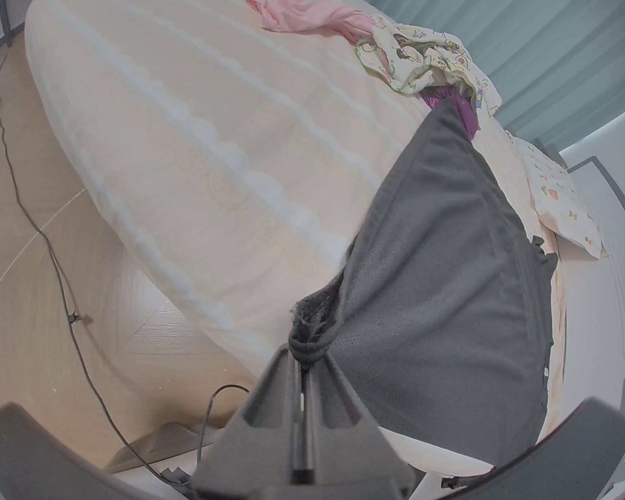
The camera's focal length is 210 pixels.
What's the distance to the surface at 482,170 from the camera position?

It's roughly 28.7 centimetres from the lens.

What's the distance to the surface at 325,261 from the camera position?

It's roughly 12.4 centimetres from the lens.

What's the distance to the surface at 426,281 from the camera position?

It's roughly 14.9 centimetres from the lens.

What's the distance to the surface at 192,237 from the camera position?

It's roughly 10.2 centimetres from the lens.

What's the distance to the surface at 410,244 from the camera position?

It's roughly 15.0 centimetres from the lens.

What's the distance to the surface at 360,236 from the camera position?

It's roughly 13.4 centimetres from the lens.

